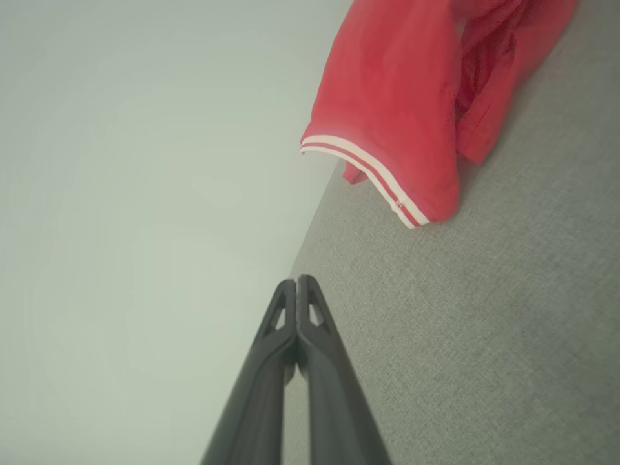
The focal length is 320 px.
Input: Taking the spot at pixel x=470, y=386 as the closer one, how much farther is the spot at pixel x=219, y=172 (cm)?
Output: Roughly 47.0 cm.
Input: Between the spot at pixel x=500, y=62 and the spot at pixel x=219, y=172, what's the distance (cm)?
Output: Roughly 53.3 cm.
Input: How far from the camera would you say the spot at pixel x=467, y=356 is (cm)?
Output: Roughly 17.2 cm.
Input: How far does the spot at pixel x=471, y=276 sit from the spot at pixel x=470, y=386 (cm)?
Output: Roughly 6.0 cm.
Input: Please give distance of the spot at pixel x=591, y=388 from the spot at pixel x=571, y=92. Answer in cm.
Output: Roughly 13.6 cm.
